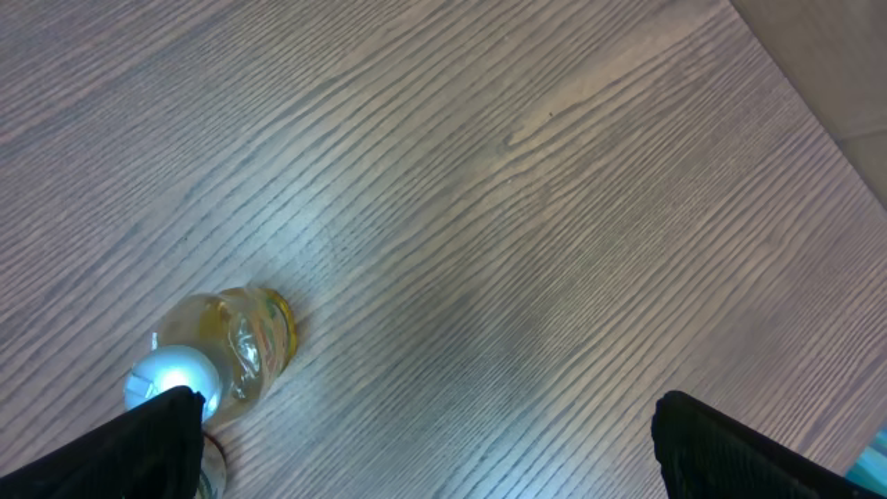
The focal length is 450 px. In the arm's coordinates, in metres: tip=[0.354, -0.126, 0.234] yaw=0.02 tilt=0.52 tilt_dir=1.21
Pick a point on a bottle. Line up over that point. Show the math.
Bottle: at (223, 348)
Spot straight below the gripper: (372, 311)
Offset right in the picture: about -0.068 m
Offset up in the picture: about -0.002 m
Picture right, in the arm's axes = (cos(yaw), sin(yaw)) = (cos(0.02), sin(0.02)) = (1.000, 0.020)
Picture up, in the arm's axes = (-sin(yaw), cos(yaw)) = (-0.020, 1.000)
Move = offset right * picture right + offset up * picture up = -0.068 * (1.000, 0.020) + (-0.002) * (-0.020, 1.000) = (-0.068, -0.003) m
Goal = tip + move = (0.354, -0.126) + (-0.068, -0.003) = (0.286, -0.129) m
Distance to move = sqrt((-0.068)^2 + (-0.003)^2) = 0.068 m
Lined up before moving (within 0.02 m)? 0.068 >= 0.02, so no
